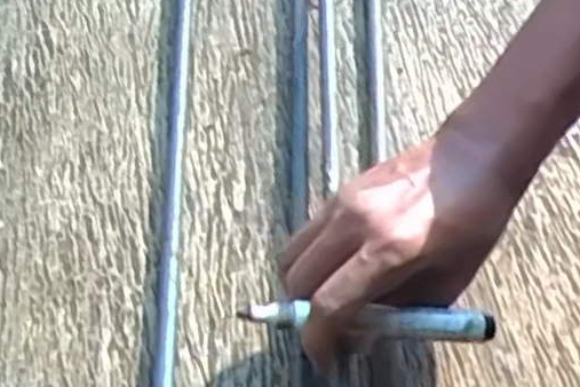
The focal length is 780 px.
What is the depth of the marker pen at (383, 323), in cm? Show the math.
Opposite edges: (236, 313), (496, 326)
True size parallel to the image plane ≈ 12.8 cm
Size in pixels = √((496 - 236)² + (326 - 313)²) = 260 px
Depth = focal length · true size / size in pixels = 780 · 12.8 / 260 = 38.4 cm
